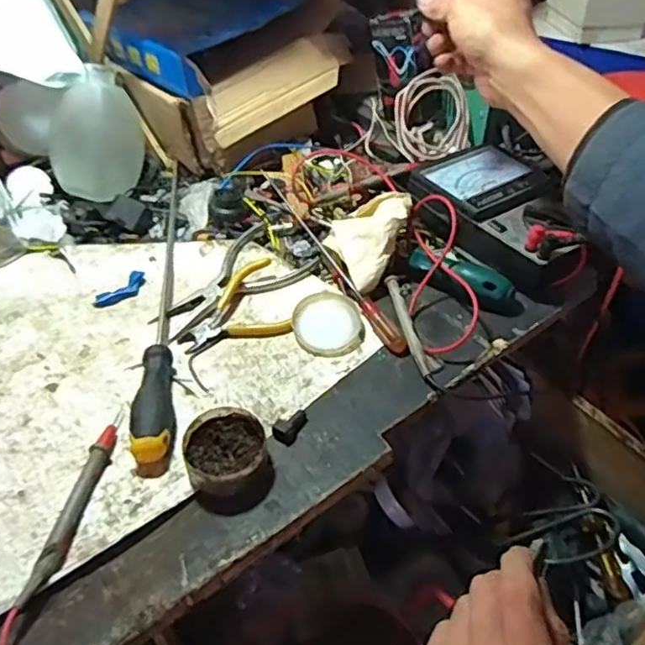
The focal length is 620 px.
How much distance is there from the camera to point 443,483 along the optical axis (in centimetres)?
57.2

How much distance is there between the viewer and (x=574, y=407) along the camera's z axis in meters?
0.554

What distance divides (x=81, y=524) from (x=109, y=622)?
0.067 meters

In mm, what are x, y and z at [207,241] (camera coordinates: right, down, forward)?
(-111, -79, 607)

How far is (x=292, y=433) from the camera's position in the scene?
0.440 m

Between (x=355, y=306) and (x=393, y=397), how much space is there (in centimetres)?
9.6

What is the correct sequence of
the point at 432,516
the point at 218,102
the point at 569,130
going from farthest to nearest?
the point at 218,102 → the point at 432,516 → the point at 569,130

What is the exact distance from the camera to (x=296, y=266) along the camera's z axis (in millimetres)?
574

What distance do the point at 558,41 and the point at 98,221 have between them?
1.966ft

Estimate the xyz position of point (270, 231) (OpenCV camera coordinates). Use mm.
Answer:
(-51, -90, 610)

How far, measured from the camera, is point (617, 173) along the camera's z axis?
386 mm

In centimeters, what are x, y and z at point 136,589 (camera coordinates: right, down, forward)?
(-10.8, 15.6, 37.2)

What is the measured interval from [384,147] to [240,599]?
0.466 meters

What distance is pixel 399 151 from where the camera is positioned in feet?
2.192

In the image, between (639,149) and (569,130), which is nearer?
(639,149)

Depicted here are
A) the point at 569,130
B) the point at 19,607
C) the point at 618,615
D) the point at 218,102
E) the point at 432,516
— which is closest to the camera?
the point at 19,607

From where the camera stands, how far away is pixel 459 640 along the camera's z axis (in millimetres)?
339

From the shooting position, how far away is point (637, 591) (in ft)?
1.661

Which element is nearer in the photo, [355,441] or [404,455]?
[355,441]

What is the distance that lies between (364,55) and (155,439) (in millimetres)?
515

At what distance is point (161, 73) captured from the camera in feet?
2.104

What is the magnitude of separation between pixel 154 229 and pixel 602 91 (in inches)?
17.25

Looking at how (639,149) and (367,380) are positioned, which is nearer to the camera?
(639,149)
